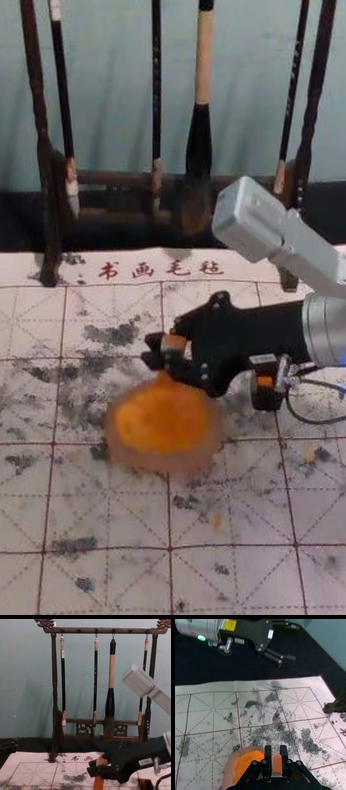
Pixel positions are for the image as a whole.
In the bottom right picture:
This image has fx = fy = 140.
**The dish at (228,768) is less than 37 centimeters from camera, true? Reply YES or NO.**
YES

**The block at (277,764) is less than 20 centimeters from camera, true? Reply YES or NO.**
YES

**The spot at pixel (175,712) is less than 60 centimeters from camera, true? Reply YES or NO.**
YES

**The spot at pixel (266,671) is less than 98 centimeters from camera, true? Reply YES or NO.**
YES

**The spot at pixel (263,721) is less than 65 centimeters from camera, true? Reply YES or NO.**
YES

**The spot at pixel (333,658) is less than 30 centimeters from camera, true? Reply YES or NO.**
NO

